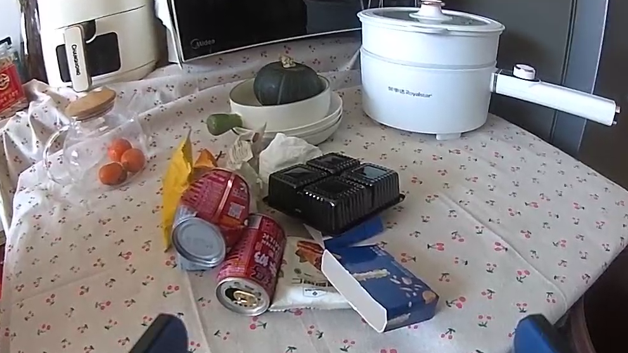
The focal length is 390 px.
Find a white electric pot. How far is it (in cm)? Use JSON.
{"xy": [426, 70], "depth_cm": 51.3}
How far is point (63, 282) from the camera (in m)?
0.347
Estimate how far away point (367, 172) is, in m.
0.411
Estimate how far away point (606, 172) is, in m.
0.736
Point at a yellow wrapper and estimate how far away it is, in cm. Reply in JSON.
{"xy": [177, 184], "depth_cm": 34.6}
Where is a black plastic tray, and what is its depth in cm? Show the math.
Pixel: (334, 190)
Edge pixels: (283, 211), (396, 171)
Apparent size = sqrt((396 - 283)**2 + (211 - 171)**2) = 120 px
True size ~ 12.4 cm
Depth = focal length * true size / apparent size = 390 * 12.4 / 120 = 40.3 cm
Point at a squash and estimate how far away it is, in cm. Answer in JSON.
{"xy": [286, 84], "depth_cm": 52.2}
